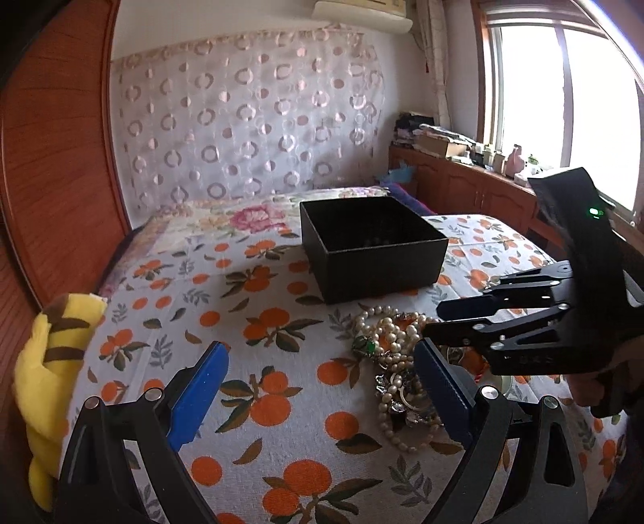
Give the pixel coordinates of the bed.

(258,306)

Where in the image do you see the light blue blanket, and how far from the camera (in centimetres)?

Not visible.

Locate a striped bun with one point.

Not in the image.

